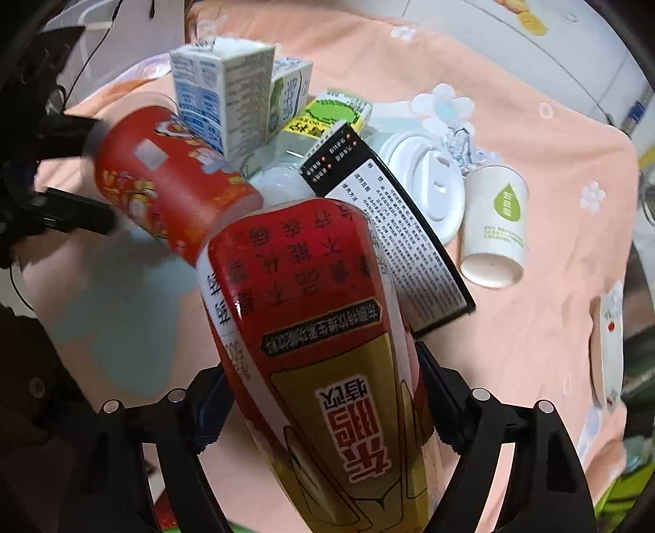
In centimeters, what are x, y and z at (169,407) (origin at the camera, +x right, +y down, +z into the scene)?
(-5.1, 4.1, 6.1)

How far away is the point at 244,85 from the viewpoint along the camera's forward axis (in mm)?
110

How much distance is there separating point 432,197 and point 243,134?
0.443 ft

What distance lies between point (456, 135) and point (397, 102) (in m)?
0.141

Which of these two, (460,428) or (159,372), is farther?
(159,372)

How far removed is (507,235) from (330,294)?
0.149 m

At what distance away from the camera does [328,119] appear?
169mm

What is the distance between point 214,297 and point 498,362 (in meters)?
0.196

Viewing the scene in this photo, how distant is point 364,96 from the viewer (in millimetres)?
291

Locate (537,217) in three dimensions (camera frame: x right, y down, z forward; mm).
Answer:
(275, -80, 235)

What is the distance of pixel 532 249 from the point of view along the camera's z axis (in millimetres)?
220

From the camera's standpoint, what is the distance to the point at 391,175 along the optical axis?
0.119m

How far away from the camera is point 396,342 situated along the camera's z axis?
68 millimetres

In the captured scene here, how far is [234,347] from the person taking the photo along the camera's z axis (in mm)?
62

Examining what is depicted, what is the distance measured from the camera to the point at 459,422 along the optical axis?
0.062 metres

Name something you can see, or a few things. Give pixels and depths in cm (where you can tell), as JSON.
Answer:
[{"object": "white paper cup", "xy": [493, 226], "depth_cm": 14.5}, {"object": "white lid", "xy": [426, 185], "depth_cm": 14.8}, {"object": "green carton", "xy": [332, 111], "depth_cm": 17.6}, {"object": "plate", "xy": [610, 345]}]

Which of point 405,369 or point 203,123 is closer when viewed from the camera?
point 405,369

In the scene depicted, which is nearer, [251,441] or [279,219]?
[279,219]
